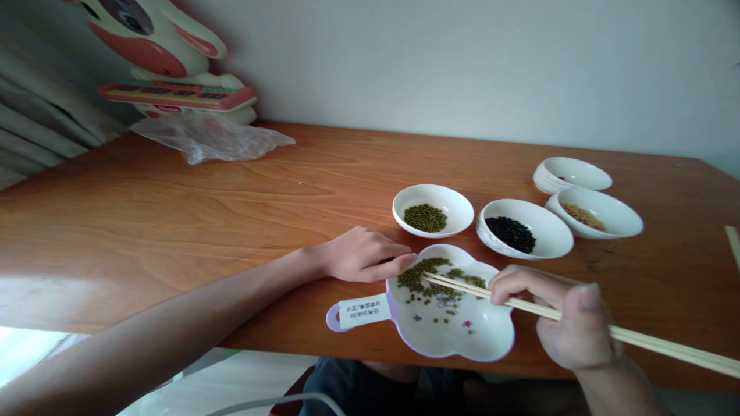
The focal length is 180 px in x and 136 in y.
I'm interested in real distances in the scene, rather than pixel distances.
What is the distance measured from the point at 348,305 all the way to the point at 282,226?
18.7 centimetres

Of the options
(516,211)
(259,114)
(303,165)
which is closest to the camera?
(516,211)

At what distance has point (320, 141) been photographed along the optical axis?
1.521 ft

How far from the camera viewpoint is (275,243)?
0.281 metres

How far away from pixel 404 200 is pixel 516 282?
7.24 inches

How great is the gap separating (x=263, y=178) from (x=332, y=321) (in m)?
0.343

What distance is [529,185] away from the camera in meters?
0.371

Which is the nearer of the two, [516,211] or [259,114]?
[516,211]

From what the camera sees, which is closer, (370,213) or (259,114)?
(370,213)

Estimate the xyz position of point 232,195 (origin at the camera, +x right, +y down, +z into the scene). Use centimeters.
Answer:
(-24.2, -3.0, 34.4)

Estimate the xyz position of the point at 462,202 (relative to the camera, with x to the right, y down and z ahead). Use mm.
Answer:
(143, -11, 267)

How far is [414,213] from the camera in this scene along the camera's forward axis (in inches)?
11.79

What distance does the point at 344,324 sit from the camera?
0.578ft

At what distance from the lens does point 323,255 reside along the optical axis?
220mm

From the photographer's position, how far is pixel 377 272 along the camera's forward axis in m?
0.199

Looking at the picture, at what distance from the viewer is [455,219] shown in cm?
27.0

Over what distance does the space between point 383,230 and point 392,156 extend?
251 mm

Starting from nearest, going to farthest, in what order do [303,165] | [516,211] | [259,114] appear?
[516,211] → [303,165] → [259,114]

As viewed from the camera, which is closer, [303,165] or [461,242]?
[461,242]

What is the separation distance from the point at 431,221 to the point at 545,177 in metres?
0.252

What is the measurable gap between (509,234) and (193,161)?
0.604 metres

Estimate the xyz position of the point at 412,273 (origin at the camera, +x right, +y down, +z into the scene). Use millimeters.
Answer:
(58, 117, 238)

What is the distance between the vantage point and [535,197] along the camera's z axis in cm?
35.2
